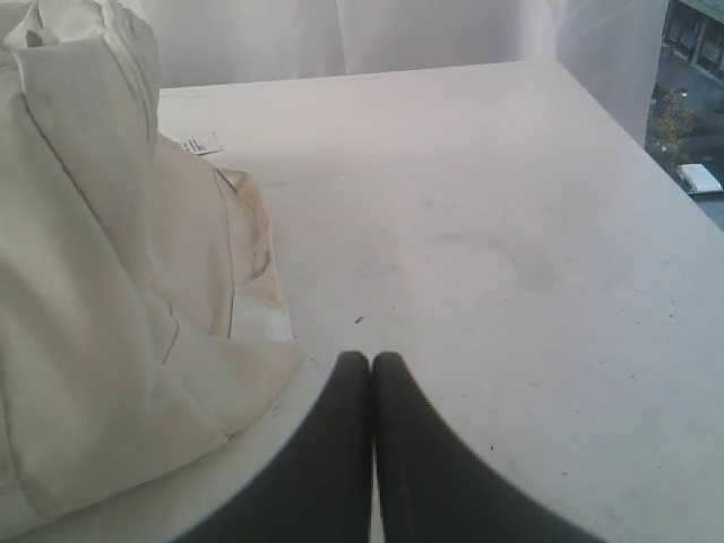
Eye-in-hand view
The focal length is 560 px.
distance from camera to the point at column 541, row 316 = 0.35 meters.
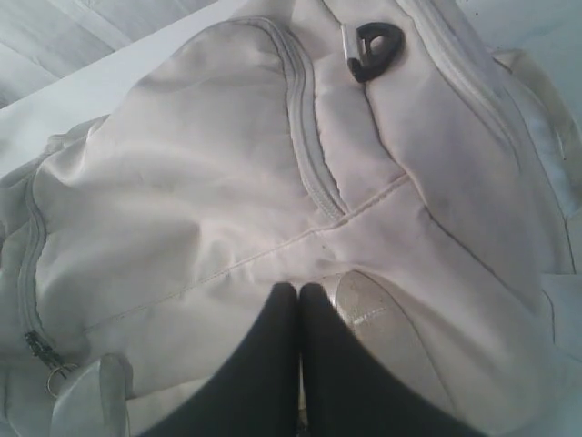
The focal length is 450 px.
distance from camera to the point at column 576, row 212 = 0.30 meters.
